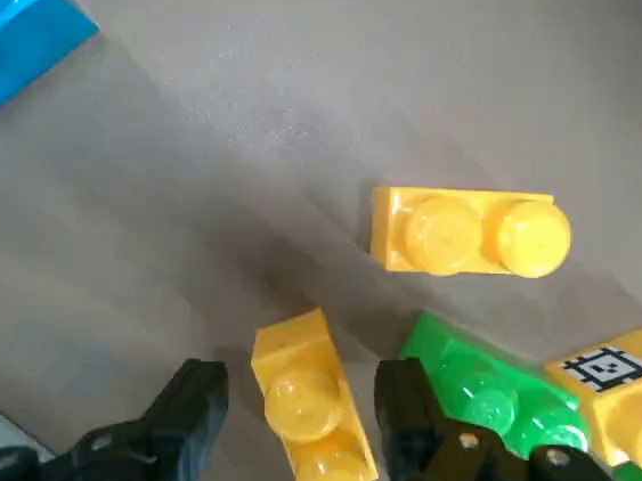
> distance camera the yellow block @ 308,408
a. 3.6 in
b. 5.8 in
b
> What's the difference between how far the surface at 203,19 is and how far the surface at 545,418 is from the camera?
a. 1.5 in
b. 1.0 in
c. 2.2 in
b
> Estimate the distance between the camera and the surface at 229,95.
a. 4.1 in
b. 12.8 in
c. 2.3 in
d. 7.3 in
d
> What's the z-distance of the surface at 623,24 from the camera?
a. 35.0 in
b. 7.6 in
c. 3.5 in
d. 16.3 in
b
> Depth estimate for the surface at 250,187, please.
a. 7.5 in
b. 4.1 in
a
